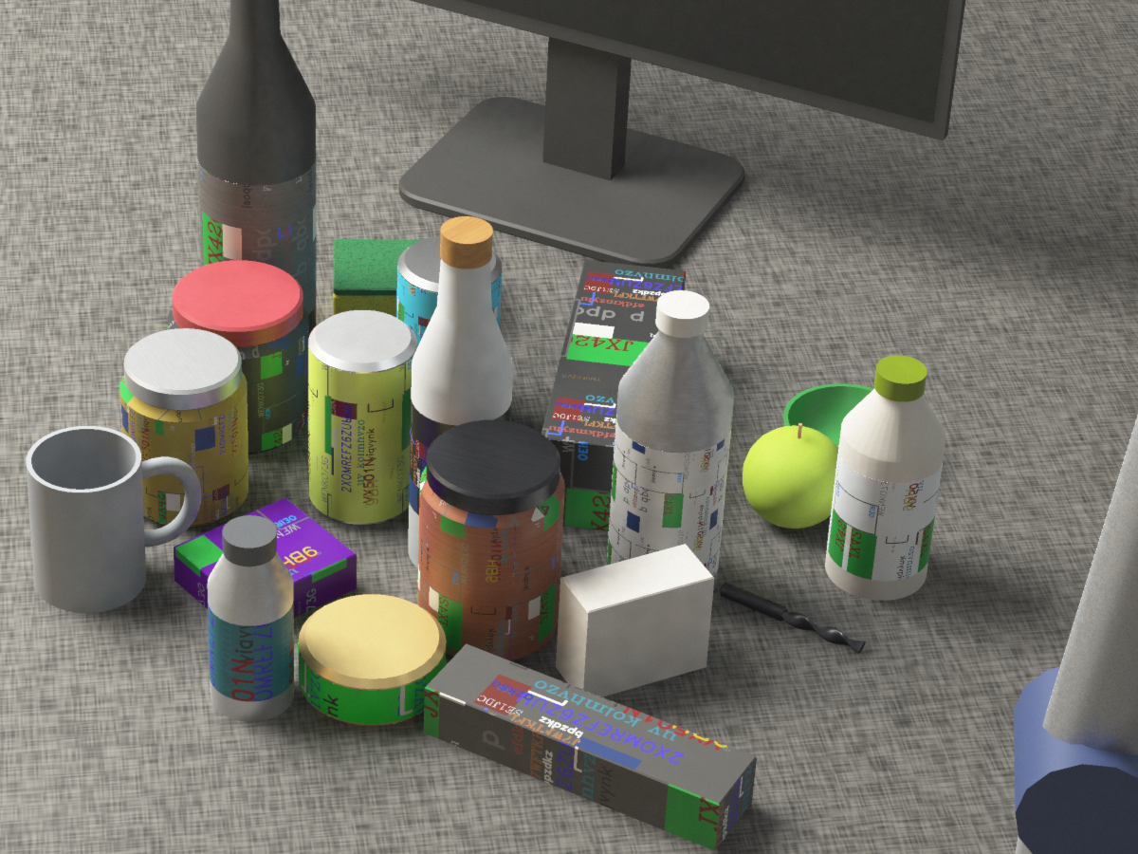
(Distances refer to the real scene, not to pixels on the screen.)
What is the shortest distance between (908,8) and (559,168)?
32.2 cm

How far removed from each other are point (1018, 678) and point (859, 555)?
0.400 ft

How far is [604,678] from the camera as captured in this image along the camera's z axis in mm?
1778

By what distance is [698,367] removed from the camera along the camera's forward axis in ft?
5.814

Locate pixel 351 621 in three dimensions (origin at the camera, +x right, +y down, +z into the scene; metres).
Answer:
(-0.126, 0.113, 1.777)

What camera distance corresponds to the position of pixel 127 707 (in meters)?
1.760

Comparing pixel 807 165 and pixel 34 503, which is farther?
pixel 807 165

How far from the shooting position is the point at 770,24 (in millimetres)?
2109

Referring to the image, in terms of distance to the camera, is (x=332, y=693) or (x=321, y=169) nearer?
(x=332, y=693)

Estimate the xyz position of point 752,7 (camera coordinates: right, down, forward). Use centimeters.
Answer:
(12.6, -28.8, 210.9)

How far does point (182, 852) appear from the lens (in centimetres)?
166.4

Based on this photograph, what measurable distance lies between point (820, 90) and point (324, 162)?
386mm

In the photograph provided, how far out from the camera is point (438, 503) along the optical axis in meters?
1.753

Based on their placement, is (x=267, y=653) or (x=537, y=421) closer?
(x=267, y=653)

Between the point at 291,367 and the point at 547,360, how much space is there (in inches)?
8.14

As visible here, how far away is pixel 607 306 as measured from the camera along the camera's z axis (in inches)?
79.03

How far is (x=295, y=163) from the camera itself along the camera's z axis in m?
1.952
